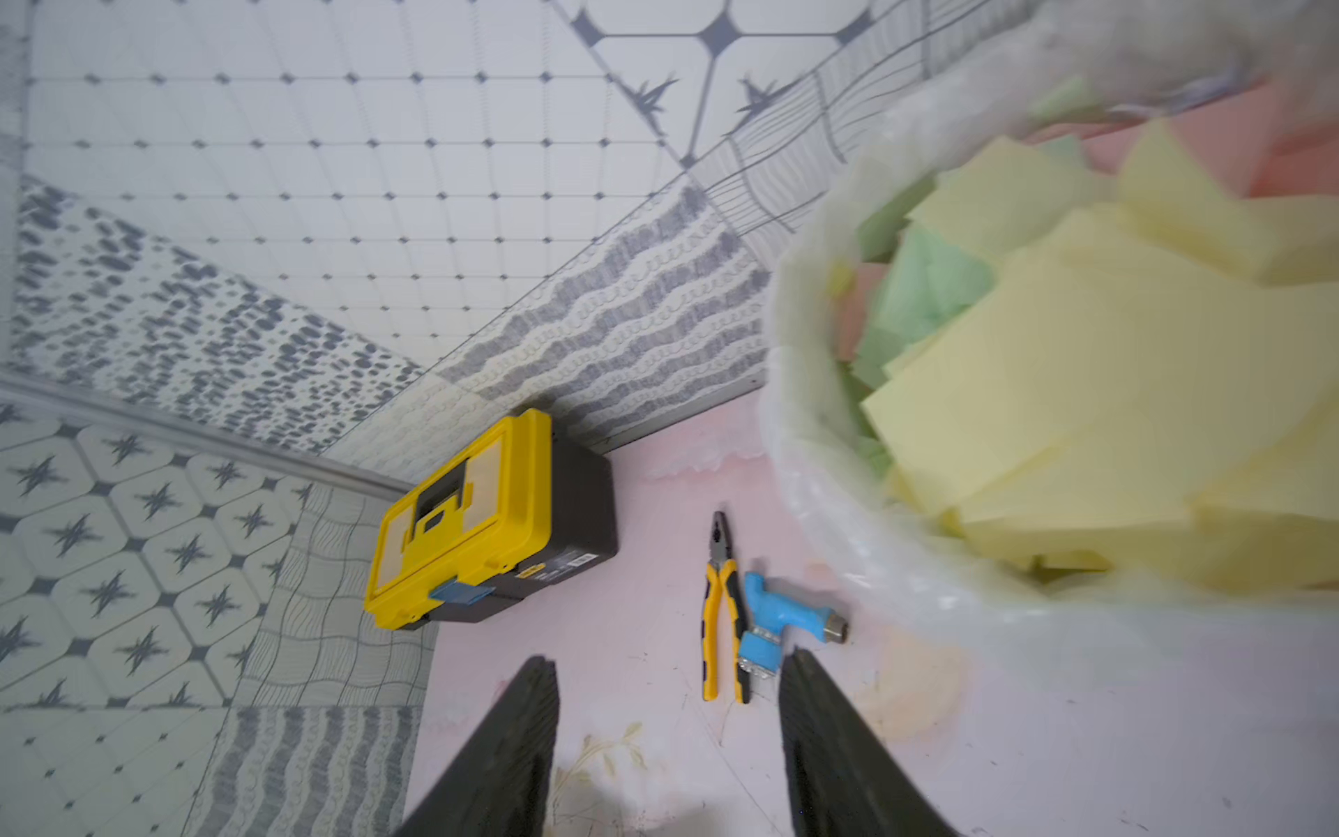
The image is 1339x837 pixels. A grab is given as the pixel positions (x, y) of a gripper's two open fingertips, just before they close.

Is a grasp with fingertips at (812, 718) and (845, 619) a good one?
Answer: No

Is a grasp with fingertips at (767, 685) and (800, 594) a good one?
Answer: Yes

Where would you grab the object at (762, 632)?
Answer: [[769, 691], [799, 589]]

